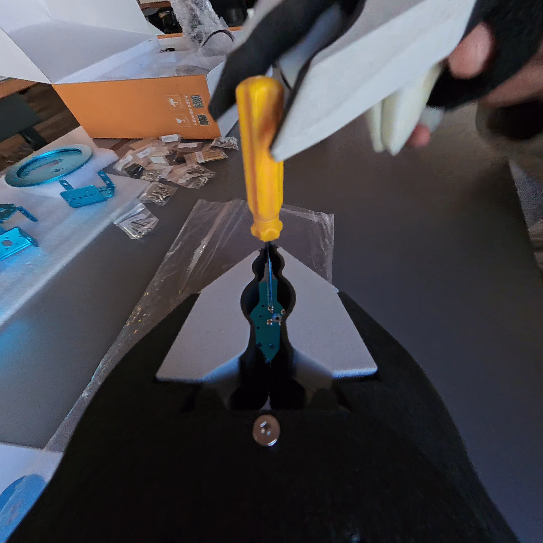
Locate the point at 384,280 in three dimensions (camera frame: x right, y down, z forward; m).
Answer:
(0.099, 0.008, 0.201)

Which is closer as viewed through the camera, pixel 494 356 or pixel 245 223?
pixel 494 356

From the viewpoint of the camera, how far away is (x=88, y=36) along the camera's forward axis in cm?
52.1

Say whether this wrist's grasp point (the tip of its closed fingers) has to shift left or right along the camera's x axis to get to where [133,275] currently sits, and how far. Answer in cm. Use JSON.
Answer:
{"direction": "left", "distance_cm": 14.1}

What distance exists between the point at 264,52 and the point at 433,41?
6.0 centimetres

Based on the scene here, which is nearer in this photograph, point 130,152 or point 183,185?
point 183,185

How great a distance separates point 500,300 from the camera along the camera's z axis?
7.06 inches

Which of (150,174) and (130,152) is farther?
(130,152)

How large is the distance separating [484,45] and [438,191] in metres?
0.206

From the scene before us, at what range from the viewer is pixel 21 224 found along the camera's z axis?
295mm

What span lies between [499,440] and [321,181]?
274mm

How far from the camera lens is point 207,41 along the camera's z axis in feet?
1.383

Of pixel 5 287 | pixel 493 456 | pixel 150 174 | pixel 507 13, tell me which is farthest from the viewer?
pixel 150 174

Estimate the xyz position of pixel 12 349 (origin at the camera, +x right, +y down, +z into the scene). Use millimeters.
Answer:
(-225, 67, 198)

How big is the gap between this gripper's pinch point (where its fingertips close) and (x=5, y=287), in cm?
28.9

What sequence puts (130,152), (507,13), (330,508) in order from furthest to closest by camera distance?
(130,152) → (507,13) → (330,508)

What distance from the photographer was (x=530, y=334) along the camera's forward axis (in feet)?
0.535

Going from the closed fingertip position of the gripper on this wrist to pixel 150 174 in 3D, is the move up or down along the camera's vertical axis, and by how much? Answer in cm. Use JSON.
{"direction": "up", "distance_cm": 12.8}

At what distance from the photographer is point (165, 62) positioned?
0.454 meters

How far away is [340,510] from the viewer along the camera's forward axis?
0.130ft

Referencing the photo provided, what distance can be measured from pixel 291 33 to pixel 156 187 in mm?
275

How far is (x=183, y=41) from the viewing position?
53.6cm

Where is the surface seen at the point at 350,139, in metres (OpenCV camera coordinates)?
(0.119, -0.199, 0.343)

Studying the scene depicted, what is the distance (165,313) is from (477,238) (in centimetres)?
29.8

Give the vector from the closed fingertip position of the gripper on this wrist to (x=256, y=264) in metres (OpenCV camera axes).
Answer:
(-0.008, 0.011, -0.036)

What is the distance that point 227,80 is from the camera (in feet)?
0.298

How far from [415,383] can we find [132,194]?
0.364 m
